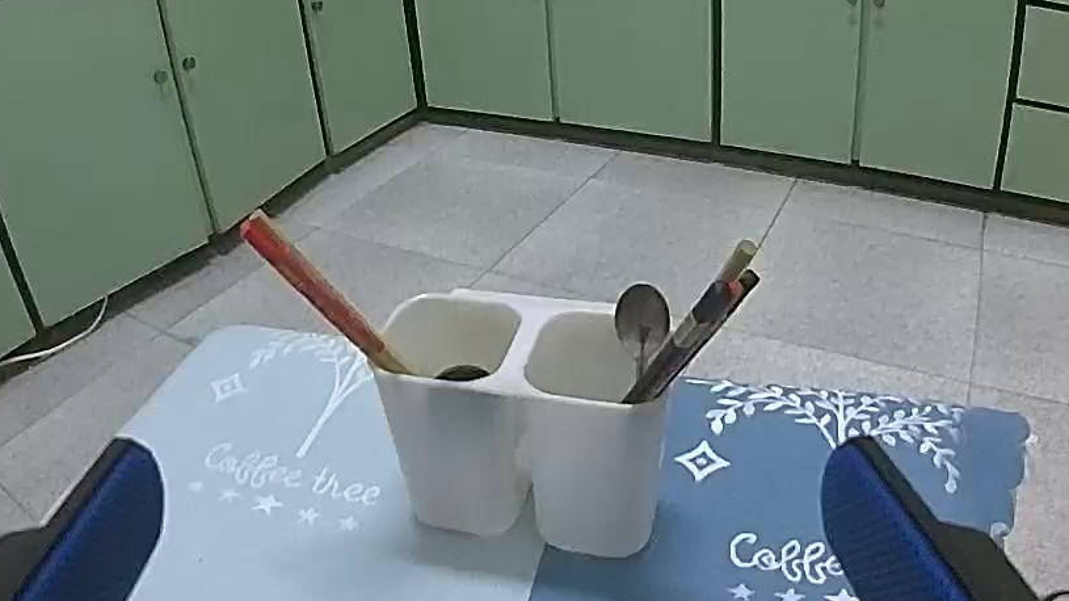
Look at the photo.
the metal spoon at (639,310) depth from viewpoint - 41 centimeters
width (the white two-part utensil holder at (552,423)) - 14 centimeters
